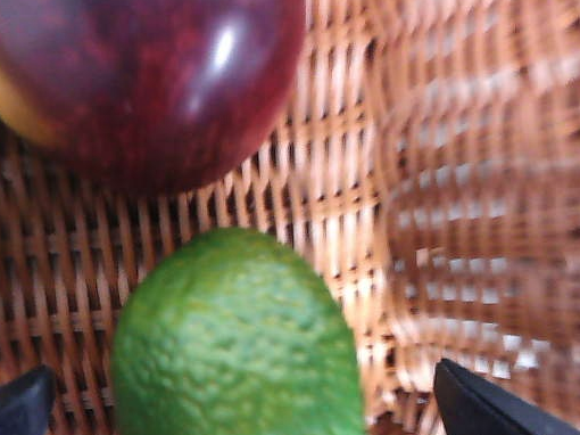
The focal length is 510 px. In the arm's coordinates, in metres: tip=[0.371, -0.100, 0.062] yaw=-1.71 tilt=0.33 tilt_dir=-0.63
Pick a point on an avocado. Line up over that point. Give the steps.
Avocado: pixel (238, 401)
Going straight down, the gripper lands at: (250, 376)
Offset right in the picture ≈ -0.006 m
Offset up in the picture ≈ 0.003 m
Picture right, in the arm's axes = (cos(yaw), sin(yaw)) = (cos(-1.71), sin(-1.71)) = (-0.139, -0.990)
Picture up, in the arm's axes = (-sin(yaw), cos(yaw)) = (0.990, -0.139)
Move = offset right · picture right + offset up · picture up = -0.006 · (-0.139, -0.990) + 0.003 · (0.990, -0.139) = (0.004, 0.006) m
Target = tip + move = (0.371, -0.100) + (0.004, 0.006) = (0.375, -0.094) m
Length of the move = √(0.004² + 0.006²) = 0.007 m
Lined up before moving (within 0.02 m)? 0.007 < 0.02, so yes
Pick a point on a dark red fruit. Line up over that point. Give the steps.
Dark red fruit: pixel (137, 71)
Going straight down, the gripper lands at: (250, 376)
Offset right in the picture ≈ -0.024 m
Offset up in the picture ≈ 0.062 m
Picture right, in the arm's axes = (cos(yaw), sin(yaw)) = (cos(-1.71), sin(-1.71)) = (-0.139, -0.990)
Picture up, in the arm's axes = (-sin(yaw), cos(yaw)) = (0.990, -0.139)
Move = offset right · picture right + offset up · picture up = -0.024 · (-0.139, -0.990) + 0.062 · (0.990, -0.139) = (0.065, 0.015) m
Target = tip + move = (0.371, -0.100) + (0.065, 0.015) = (0.436, -0.085) m
Length of the move = √(0.065² + 0.015²) = 0.067 m
Lined up before moving (within 0.02 m)? 0.067 ≥ 0.02, so no
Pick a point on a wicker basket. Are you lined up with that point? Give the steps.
Wicker basket: pixel (465, 183)
Going straight down, the gripper lands at: (250, 376)
Offset right in the picture ≈ 0.053 m
Offset up in the picture ≈ 0.046 m
Picture right, in the arm's axes = (cos(yaw), sin(yaw)) = (cos(-1.71), sin(-1.71)) = (-0.139, -0.990)
Picture up, in the arm's axes = (-sin(yaw), cos(yaw)) = (0.990, -0.139)
Move = offset right · picture right + offset up · picture up = 0.053 · (-0.139, -0.990) + 0.046 · (0.990, -0.139) = (0.038, -0.059) m
Target = tip + move = (0.371, -0.100) + (0.038, -0.059) = (0.409, -0.159) m
Length of the move = √(0.038² + (-0.059)²) = 0.070 m
Lined up (within 0.02 m)? 0.070 ≥ 0.02, so no
